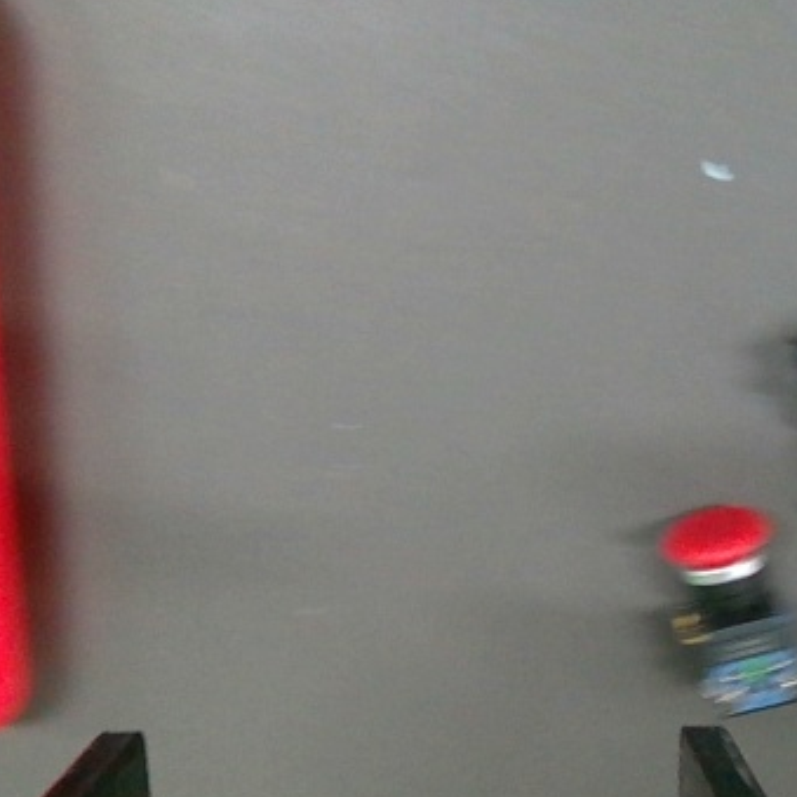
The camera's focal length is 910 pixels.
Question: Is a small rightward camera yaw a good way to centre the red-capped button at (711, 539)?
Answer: yes

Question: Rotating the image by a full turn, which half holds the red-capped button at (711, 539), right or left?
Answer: right

